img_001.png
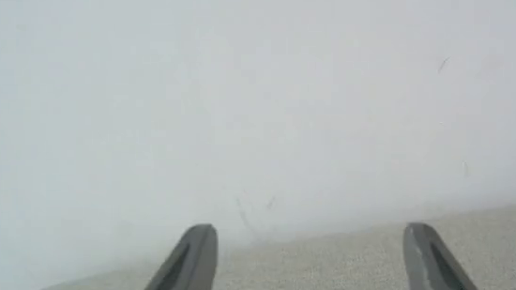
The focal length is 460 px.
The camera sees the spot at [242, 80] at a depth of 46.9 cm.
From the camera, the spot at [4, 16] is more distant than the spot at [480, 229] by 9.5 cm.
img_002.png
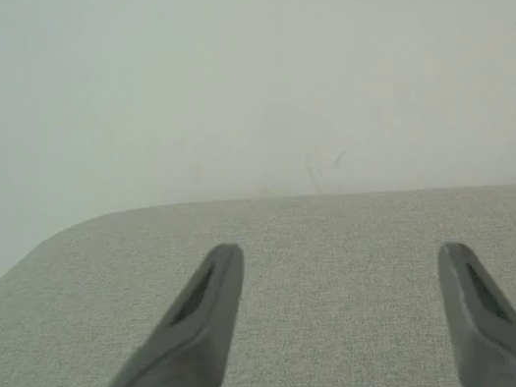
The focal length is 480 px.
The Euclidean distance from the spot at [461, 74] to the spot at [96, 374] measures 42.0 cm.
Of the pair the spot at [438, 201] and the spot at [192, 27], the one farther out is the spot at [192, 27].
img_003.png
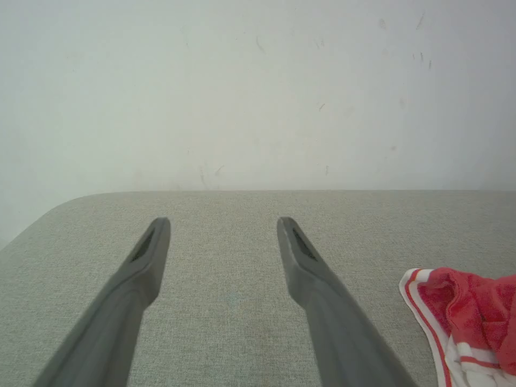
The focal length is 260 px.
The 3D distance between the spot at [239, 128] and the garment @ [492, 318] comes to 43.3 cm.
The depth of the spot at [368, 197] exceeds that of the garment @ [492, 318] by 18.0 cm.
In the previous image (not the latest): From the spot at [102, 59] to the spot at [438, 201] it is 38.8 cm.
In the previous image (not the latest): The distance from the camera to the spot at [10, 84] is 59.0 cm.
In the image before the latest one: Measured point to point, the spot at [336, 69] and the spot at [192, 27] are 15.3 cm apart.
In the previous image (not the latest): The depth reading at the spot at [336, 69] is 50.6 cm.
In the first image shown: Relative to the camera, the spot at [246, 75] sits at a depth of 46.7 cm.
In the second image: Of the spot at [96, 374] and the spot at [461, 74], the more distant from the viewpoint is the spot at [461, 74].
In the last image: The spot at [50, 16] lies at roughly 39.1 cm from the camera.
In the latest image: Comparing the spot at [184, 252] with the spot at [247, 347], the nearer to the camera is the spot at [247, 347].
